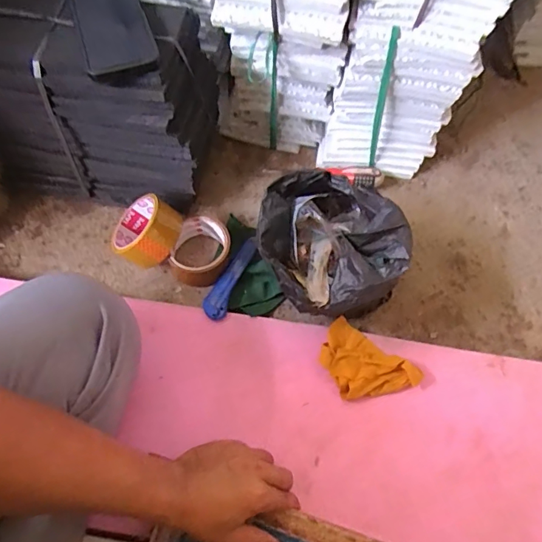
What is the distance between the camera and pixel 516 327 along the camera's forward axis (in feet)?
2.10

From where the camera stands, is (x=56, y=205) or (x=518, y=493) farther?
(x=56, y=205)

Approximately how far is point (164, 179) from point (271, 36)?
0.23 meters

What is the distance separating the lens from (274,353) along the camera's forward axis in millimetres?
602

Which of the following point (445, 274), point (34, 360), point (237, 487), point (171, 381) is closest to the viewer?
point (34, 360)

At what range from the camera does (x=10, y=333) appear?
0.43m

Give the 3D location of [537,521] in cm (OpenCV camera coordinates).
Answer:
(30.3, 28.5, 53.4)

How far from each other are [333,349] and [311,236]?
0.14 m

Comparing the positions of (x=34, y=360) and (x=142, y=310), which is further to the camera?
(x=142, y=310)

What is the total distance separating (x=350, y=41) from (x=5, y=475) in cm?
54.9

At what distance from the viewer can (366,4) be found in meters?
0.52

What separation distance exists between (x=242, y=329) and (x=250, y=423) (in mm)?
117

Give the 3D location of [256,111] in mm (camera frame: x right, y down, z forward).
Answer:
(-21, -235, 693)

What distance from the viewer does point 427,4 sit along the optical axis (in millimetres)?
509

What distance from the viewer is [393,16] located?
20.69 inches

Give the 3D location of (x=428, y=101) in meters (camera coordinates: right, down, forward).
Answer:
(0.209, -0.224, 0.623)

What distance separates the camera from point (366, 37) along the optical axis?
548 millimetres

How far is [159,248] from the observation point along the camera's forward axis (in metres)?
0.60

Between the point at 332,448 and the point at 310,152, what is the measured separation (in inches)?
17.48

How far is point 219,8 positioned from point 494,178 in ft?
1.57

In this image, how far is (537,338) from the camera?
0.63 meters

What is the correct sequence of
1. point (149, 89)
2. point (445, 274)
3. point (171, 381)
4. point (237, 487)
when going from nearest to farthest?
1. point (237, 487)
2. point (149, 89)
3. point (171, 381)
4. point (445, 274)

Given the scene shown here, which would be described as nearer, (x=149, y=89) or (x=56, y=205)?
(x=149, y=89)
